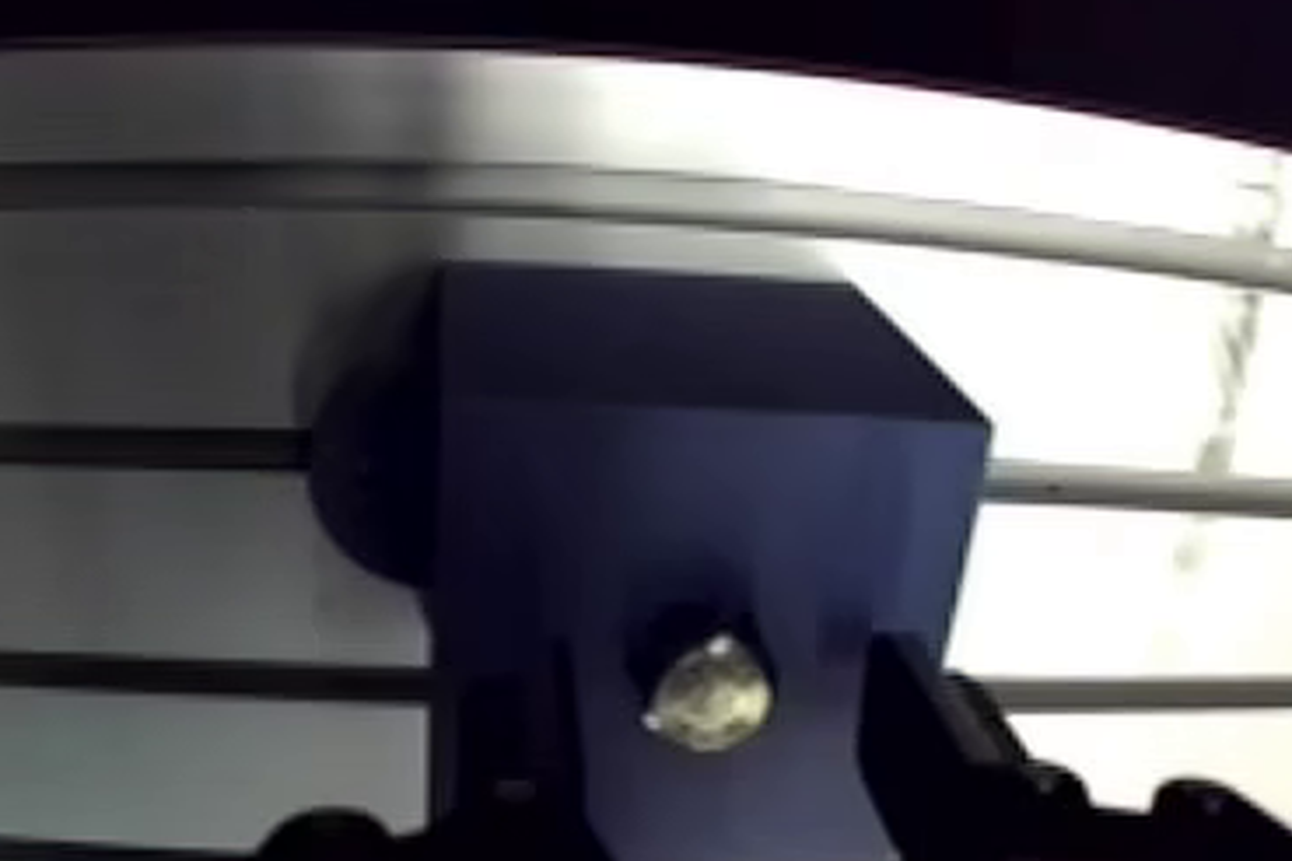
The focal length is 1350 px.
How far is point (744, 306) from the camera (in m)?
0.213
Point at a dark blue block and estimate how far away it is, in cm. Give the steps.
Location: (712, 449)
Edges: (435, 565), (953, 592)
Size in pixels = √((953 − 435)² + (592 − 565)²) = 519 px
Physical size ≈ 7.2 cm
Distance = focal length × physical size / size in pixels = 1350 × 7.2 / 519 = 18.7 cm
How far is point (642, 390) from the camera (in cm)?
17.5
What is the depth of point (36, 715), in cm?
27.1
